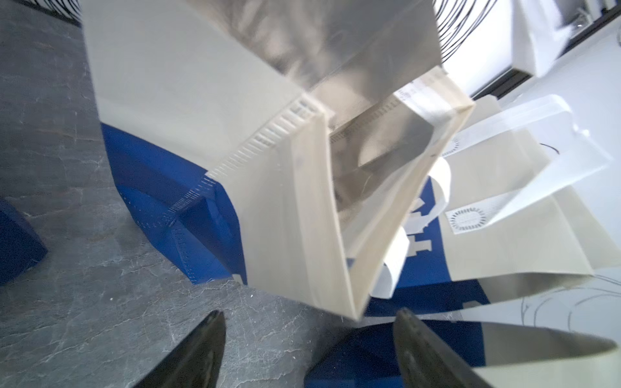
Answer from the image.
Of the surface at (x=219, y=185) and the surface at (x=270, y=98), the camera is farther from the surface at (x=219, y=185).
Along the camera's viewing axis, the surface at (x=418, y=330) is 77 millimeters out.
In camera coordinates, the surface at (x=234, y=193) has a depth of 112 millimeters.
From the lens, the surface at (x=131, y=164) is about 124 millimeters away.
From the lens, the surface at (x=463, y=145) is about 238 millimeters away.
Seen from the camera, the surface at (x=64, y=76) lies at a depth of 272 millimeters.
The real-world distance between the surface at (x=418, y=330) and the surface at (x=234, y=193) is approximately 96 millimeters.
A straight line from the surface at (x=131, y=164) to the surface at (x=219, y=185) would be 55 millimeters long.
